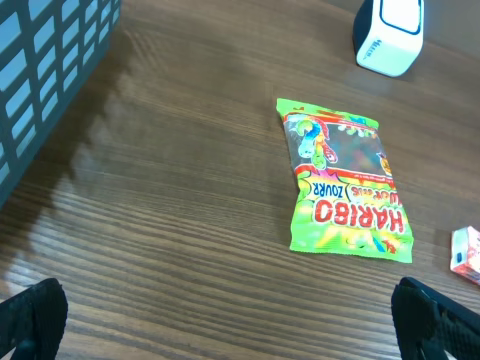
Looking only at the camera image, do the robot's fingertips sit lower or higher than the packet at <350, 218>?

lower

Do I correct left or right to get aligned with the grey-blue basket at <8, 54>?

left

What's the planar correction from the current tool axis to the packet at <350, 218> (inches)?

right: 4.5; down: 4.0

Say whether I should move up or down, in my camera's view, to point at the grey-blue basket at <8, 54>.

up

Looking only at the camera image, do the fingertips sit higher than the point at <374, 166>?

no

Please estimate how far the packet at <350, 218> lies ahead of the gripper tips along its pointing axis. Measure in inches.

7.8

